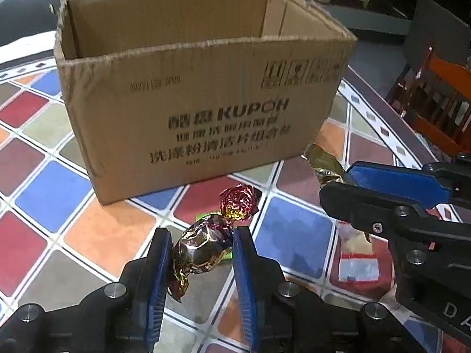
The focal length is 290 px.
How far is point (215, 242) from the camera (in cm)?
11.6
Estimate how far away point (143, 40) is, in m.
0.291
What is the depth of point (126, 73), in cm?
16.0
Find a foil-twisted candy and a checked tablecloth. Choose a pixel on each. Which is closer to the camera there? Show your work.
Foil-twisted candy: pixel (200, 250), depth ≈ 11.3 cm
Checked tablecloth: pixel (25, 200), depth ≈ 25.3 cm
Depths: 11.3 < 25.3
Answer: foil-twisted candy
